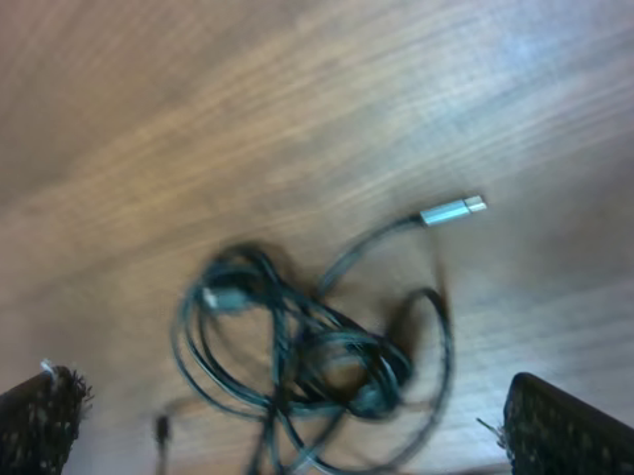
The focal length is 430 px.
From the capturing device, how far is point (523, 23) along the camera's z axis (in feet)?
0.590

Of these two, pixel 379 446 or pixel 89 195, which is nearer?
pixel 379 446

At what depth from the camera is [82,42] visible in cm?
28.6

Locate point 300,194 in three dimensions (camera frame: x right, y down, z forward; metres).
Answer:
(-0.009, -0.024, 0.242)

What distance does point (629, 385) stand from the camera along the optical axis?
0.195 meters

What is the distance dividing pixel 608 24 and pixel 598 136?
0.043m

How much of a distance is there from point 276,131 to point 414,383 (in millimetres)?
159

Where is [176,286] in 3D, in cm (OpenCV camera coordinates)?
(-10.0, 3.5, 30.0)

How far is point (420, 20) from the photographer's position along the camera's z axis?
196mm

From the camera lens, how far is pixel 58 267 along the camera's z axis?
35.4 centimetres

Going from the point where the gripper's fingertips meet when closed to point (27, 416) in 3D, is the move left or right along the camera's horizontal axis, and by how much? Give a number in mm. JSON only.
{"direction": "left", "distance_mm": 46}

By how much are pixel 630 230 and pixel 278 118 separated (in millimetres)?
173

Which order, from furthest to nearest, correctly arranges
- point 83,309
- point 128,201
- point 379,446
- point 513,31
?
point 83,309
point 128,201
point 379,446
point 513,31

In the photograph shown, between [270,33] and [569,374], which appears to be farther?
[270,33]

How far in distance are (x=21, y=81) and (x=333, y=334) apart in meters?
0.311

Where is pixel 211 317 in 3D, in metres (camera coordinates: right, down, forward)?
(-0.072, 0.055, 0.292)

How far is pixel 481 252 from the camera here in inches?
8.20

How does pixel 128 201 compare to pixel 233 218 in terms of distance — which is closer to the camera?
pixel 233 218

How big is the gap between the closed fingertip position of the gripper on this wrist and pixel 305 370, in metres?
0.147

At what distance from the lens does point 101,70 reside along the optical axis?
285mm

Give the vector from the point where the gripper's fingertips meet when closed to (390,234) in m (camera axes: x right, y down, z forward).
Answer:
(0.042, -0.036, 0.130)

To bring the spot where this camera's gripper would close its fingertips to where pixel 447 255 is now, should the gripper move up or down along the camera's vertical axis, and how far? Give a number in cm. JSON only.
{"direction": "up", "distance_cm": 2.5}

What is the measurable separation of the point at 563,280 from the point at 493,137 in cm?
7.1

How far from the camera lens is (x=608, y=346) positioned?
19.5 cm

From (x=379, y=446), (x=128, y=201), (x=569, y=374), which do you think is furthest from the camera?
(x=128, y=201)

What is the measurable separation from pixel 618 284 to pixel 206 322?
236 millimetres

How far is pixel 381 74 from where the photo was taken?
0.209 m
